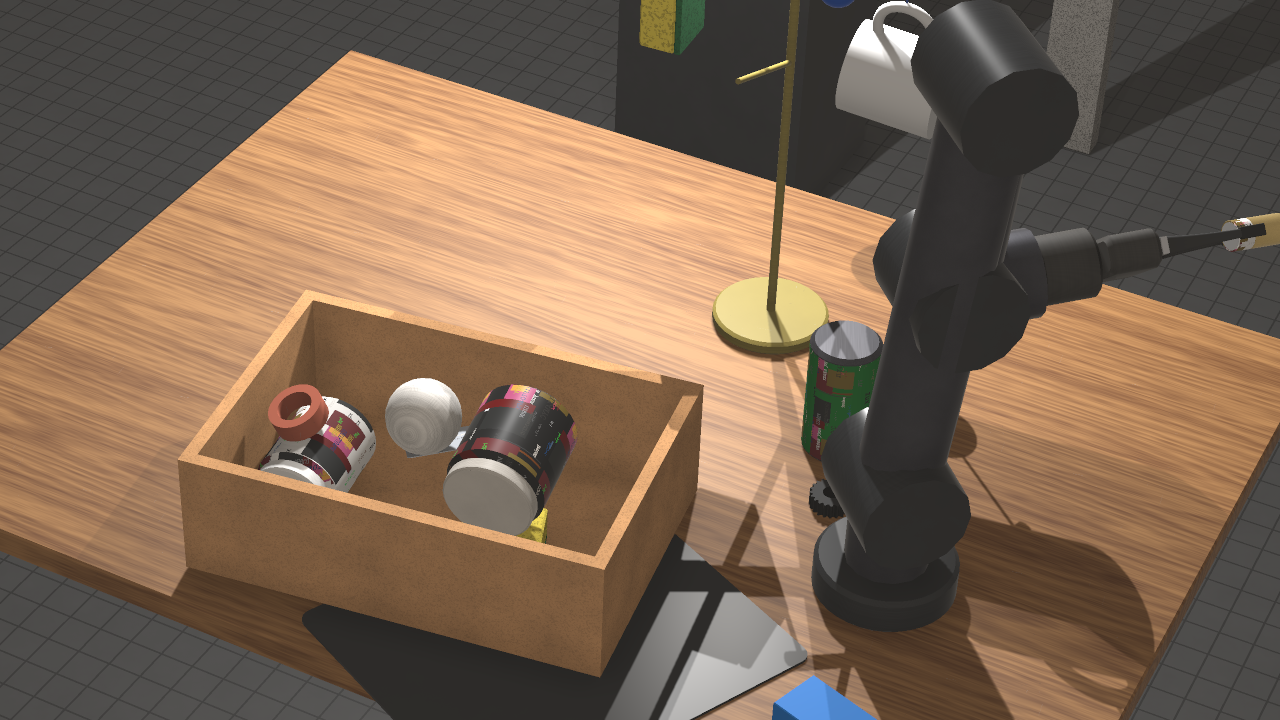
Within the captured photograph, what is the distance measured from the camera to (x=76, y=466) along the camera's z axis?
8.450 feet

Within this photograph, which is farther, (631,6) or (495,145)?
(631,6)

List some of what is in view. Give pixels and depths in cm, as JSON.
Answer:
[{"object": "mug", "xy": [885, 74], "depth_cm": 253.1}, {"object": "jar", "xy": [509, 459], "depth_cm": 236.9}]

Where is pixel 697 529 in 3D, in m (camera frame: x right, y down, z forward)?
(0.051, 0.150, 2.537)

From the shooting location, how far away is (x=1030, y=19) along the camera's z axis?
4.843m

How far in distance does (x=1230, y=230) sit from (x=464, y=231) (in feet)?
2.829

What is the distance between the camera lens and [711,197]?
2953 millimetres

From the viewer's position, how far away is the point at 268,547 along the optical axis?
7.946 ft

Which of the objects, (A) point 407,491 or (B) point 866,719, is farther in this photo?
(A) point 407,491

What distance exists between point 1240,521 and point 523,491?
1714mm

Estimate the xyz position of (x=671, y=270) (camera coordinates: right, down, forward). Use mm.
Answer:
(31, -89, 2848)

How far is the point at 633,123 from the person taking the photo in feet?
14.283

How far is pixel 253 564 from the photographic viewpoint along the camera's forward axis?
96.07 inches

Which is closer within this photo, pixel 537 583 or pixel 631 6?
pixel 537 583

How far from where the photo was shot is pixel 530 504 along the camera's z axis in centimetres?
237.2

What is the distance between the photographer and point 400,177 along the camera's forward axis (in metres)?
2.961

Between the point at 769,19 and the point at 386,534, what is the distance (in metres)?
1.917

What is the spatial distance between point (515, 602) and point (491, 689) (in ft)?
0.246
